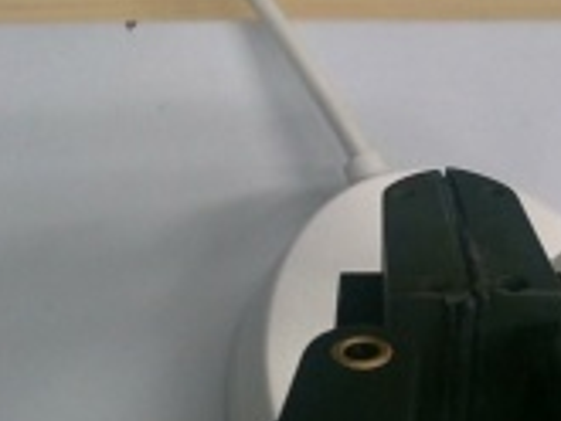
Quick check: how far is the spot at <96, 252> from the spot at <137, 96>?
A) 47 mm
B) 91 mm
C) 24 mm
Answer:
A
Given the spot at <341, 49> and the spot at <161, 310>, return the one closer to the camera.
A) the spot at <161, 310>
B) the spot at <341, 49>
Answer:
A
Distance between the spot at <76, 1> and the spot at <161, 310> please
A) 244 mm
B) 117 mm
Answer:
B
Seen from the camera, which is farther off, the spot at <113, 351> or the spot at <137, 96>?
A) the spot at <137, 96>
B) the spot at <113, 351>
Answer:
A
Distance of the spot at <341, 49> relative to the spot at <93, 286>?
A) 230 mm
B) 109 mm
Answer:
B
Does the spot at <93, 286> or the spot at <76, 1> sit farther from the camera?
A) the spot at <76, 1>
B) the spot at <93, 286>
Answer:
A
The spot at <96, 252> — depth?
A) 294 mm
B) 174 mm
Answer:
B
